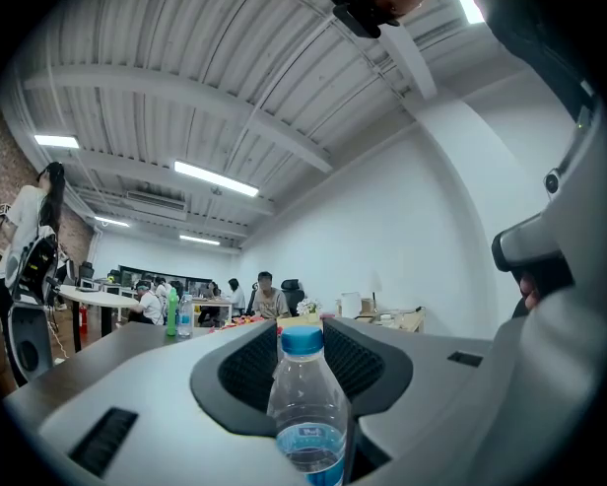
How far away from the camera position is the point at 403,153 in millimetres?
1484

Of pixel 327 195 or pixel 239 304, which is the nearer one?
pixel 327 195

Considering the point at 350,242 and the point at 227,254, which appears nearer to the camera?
the point at 350,242

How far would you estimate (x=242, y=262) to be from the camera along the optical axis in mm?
4976

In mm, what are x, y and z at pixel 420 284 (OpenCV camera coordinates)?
(1123, 397, 1191)

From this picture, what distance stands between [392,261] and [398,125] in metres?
1.728

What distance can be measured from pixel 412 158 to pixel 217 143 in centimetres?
272.3

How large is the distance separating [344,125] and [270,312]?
2.866m

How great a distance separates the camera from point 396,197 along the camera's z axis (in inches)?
60.03

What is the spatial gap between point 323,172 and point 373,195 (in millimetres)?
924

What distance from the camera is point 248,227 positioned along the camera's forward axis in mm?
4814

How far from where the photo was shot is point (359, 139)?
1.876 meters

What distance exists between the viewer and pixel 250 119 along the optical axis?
53.41 inches

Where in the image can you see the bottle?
(306,419)

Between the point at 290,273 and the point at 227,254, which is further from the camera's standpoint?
the point at 227,254

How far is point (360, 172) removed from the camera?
1955 millimetres

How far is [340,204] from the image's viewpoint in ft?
7.048

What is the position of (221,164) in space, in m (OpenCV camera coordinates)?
(-1.453, -1.404, 2.254)
